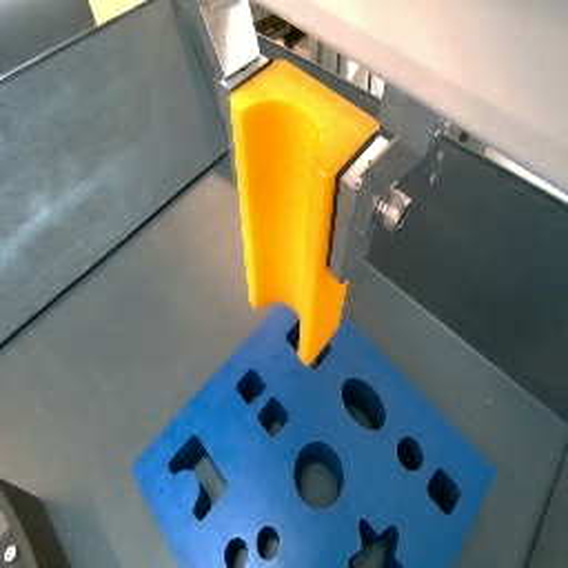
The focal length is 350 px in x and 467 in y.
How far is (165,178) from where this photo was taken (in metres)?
0.53

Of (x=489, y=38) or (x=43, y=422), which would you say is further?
(x=43, y=422)

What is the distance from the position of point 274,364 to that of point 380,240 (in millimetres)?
186

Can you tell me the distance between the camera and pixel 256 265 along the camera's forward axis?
0.17 metres

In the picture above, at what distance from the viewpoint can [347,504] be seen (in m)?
0.29

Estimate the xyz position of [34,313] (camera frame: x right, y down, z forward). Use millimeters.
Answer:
(-316, 29, 446)

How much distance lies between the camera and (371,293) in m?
0.44

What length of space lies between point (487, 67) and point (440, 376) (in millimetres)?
372

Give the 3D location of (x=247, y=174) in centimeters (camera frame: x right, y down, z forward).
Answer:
(-1.2, -3.4, 14.2)

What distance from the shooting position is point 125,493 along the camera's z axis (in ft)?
1.13

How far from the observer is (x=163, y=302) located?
17.76 inches

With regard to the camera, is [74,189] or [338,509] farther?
[74,189]

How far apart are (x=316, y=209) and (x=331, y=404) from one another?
23.6 centimetres

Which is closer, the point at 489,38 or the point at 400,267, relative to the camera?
the point at 489,38

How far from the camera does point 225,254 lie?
484mm

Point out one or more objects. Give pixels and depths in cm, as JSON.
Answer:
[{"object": "blue board", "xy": [245, 455], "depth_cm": 30.8}]

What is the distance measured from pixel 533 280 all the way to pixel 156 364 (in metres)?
0.40

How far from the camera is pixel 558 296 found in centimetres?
30.7
